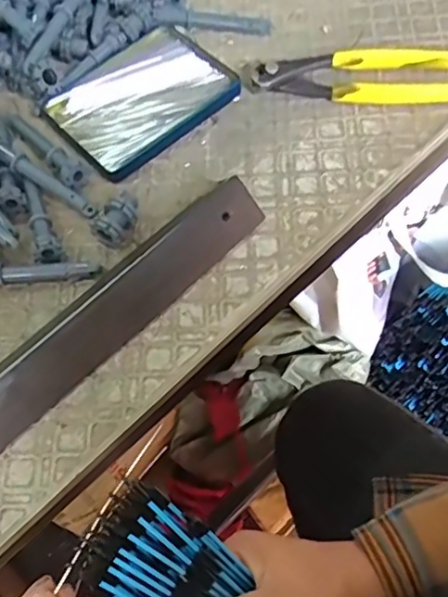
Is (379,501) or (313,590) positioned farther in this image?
(379,501)

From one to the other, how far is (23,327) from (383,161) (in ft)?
0.899

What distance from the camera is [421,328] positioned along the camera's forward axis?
0.814 metres

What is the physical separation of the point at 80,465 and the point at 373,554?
0.177 metres

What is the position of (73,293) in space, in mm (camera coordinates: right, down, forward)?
(-101, -2, 391)

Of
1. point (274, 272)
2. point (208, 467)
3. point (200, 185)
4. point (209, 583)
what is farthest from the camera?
point (208, 467)

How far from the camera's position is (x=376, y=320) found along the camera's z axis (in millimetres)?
887

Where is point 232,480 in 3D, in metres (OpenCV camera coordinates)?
(0.015, 0.330, 1.008)

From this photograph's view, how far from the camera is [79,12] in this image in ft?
1.632

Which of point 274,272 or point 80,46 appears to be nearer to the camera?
point 274,272

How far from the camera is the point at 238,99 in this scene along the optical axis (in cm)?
47.0

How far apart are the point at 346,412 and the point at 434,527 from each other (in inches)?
10.79

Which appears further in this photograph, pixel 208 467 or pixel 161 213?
pixel 208 467

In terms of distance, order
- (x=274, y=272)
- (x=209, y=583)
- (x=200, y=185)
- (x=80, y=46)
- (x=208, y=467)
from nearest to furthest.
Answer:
(x=209, y=583) < (x=274, y=272) < (x=200, y=185) < (x=80, y=46) < (x=208, y=467)

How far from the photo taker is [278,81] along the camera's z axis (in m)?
0.461

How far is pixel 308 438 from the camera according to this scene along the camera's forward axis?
0.598 meters

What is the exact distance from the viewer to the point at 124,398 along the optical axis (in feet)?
1.152

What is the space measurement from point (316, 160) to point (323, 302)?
18.57 inches

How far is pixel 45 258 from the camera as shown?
0.397m

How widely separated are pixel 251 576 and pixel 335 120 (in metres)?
0.326

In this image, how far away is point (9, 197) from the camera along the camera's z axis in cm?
41.2

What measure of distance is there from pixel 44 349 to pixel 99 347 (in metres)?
0.034

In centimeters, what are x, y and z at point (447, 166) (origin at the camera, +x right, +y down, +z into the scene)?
(27.5, -15.8, 75.1)
